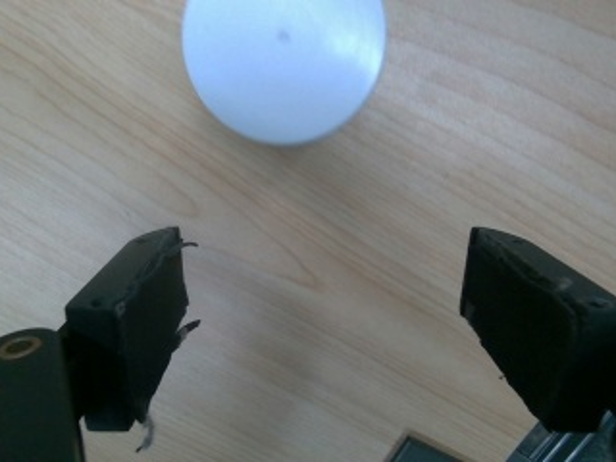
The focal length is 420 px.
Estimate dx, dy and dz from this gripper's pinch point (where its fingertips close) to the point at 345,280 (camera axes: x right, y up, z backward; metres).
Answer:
(0.009, -0.011, -0.036)

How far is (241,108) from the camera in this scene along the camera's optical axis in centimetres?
8.4

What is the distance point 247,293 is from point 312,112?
0.272 feet

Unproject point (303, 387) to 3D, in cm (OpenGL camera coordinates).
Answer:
(-0.2, -5.9, -15.7)

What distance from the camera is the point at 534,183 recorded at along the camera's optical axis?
14.2 centimetres

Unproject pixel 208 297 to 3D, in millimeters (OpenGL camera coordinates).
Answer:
(-36, -24, -149)

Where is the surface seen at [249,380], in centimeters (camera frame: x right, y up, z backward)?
(-2.2, -5.6, -15.6)

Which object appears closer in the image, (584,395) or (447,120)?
(584,395)

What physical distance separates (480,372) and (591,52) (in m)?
0.11

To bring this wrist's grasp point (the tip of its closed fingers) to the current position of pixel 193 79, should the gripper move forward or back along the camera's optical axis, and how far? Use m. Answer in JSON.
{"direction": "back", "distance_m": 0.030}

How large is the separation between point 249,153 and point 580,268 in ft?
0.40

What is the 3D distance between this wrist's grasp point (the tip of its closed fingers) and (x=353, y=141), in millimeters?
45

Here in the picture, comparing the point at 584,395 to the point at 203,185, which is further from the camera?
the point at 203,185

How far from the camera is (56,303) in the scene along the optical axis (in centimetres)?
14.9

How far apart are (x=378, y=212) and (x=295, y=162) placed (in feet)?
0.11

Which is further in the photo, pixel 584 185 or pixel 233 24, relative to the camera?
pixel 584 185

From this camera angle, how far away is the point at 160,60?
5.18 inches

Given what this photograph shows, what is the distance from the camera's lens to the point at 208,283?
0.486ft

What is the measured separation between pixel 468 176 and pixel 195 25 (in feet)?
0.33

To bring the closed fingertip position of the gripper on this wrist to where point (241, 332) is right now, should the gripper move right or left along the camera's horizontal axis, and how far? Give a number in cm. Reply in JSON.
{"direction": "left", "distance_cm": 2.8}

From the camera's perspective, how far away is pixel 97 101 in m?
0.13

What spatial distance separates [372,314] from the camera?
0.15 metres

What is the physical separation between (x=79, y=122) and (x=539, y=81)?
15.0 centimetres

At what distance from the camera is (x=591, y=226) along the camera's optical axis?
146mm

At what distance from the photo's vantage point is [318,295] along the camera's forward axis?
150 millimetres
